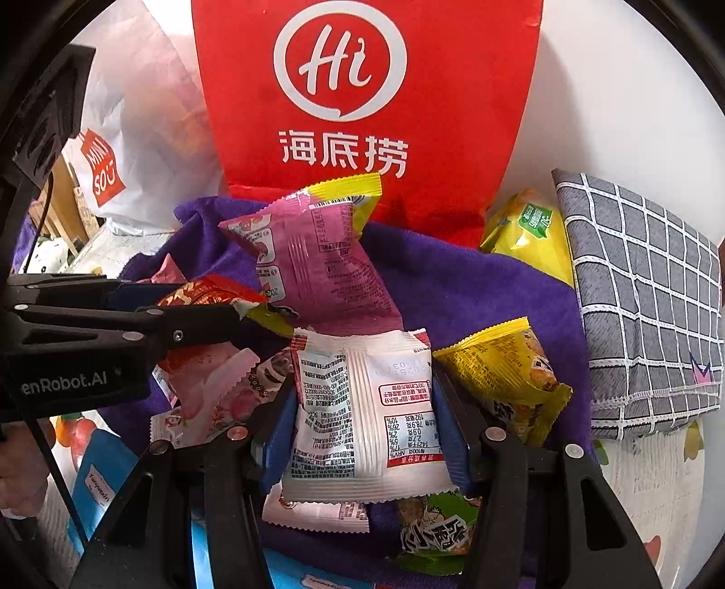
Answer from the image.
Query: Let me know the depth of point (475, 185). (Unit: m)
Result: Roughly 0.160 meters.
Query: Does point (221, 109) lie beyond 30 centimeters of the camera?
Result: no
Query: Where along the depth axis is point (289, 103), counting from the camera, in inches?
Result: Close to 5.6 inches.
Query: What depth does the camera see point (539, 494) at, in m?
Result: It's about 0.060 meters away.
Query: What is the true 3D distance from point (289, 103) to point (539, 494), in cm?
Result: Roughly 23.4 centimeters in a straight line.
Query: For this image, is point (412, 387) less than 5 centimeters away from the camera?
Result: no
